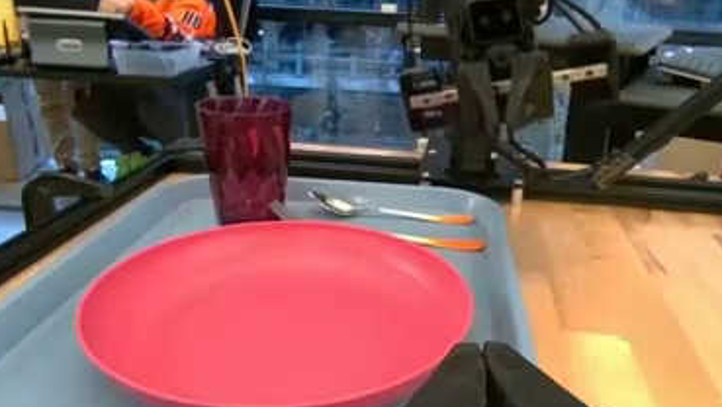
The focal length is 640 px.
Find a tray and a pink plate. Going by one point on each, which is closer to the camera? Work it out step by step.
Tray: at (2, 402), depth ≈ 36.5 cm
Pink plate: at (267, 323), depth ≈ 46.3 cm
Compare the depths: 36.5 < 46.3
Answer: tray
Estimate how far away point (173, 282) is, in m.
0.475
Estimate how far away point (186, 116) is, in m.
2.131
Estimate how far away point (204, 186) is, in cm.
69.5
